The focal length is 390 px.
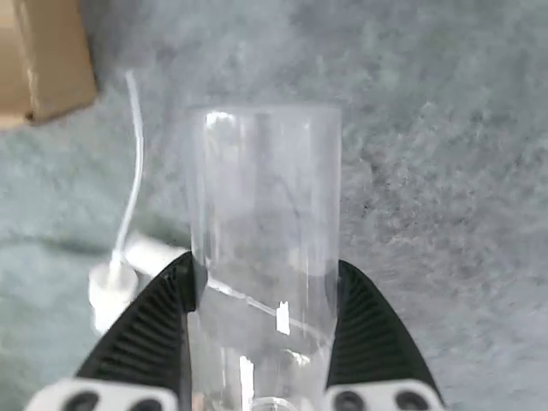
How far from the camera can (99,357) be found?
8.4 centimetres

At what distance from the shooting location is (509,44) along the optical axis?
179 millimetres

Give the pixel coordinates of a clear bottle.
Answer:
(264, 197)

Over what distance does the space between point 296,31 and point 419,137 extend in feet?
0.25

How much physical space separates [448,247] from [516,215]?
0.04 m

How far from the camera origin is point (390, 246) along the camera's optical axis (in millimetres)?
209

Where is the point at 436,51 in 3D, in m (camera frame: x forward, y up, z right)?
(0.181, 0.072, 0.072)

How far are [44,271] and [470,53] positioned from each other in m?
0.25

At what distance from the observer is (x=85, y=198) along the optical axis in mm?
206

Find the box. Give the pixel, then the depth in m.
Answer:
(47,60), 0.141 m

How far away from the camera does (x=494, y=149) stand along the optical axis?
0.19 meters

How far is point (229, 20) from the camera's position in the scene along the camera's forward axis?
17.5 centimetres

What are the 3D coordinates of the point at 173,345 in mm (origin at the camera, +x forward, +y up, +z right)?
(92, -33, -26)

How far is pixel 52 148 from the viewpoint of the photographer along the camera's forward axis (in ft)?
0.66

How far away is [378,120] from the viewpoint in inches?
7.38

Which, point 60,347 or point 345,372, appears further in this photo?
point 60,347

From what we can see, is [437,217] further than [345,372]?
Yes

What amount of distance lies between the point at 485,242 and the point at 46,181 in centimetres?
23.6

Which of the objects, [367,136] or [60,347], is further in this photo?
[60,347]
